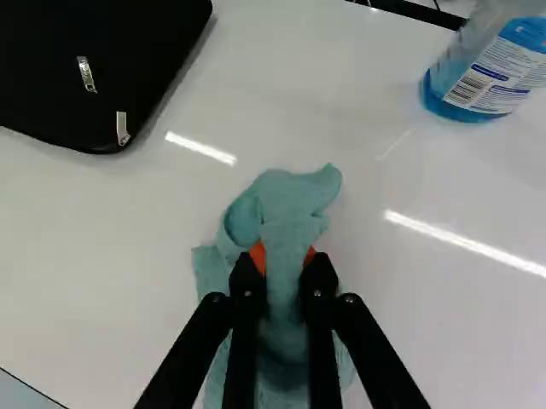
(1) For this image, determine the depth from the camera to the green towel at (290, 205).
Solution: Depth: 150 mm.
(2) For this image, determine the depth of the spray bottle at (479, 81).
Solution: Depth: 201 mm.
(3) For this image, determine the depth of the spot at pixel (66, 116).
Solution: Depth: 202 mm.
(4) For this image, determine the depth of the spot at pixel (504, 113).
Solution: Depth: 233 mm.
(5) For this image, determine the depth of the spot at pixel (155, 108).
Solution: Depth: 254 mm.
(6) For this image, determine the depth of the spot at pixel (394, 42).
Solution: Depth: 286 mm.
